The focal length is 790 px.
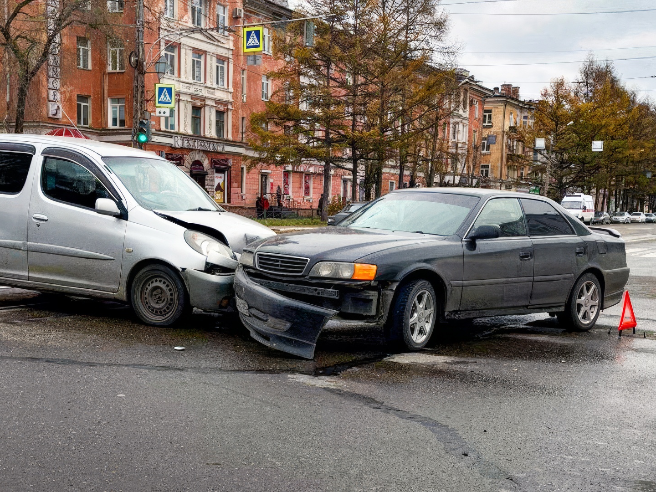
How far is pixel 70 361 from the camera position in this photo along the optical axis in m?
6.30

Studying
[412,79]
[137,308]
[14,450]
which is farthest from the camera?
[412,79]

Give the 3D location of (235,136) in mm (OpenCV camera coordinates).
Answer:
(-6068, -7139, 51202)

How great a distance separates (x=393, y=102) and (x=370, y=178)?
4.92 m

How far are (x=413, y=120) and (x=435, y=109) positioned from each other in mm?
1360

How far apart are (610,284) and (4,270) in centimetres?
705

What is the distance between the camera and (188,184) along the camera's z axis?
932cm

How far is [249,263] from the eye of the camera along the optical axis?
7.23 metres

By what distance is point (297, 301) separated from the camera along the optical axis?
22.0 feet

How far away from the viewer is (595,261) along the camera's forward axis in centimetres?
932

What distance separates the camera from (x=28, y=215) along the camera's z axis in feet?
27.6

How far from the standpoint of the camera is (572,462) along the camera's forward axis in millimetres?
4430

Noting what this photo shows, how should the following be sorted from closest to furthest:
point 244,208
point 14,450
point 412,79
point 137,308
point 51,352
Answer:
1. point 14,450
2. point 51,352
3. point 137,308
4. point 412,79
5. point 244,208

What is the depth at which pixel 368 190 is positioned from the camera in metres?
42.1

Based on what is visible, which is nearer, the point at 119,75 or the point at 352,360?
the point at 352,360

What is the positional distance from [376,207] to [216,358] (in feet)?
9.57

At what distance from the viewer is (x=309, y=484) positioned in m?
3.89

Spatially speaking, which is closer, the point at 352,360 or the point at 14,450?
the point at 14,450

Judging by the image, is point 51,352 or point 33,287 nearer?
point 51,352

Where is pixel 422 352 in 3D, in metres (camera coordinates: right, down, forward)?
(0.88, 0.99, 7.34)

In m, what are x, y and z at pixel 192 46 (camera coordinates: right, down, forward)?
(-7.91, -11.70, 45.75)

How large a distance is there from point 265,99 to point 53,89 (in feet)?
57.4

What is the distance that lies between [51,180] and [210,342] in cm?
273
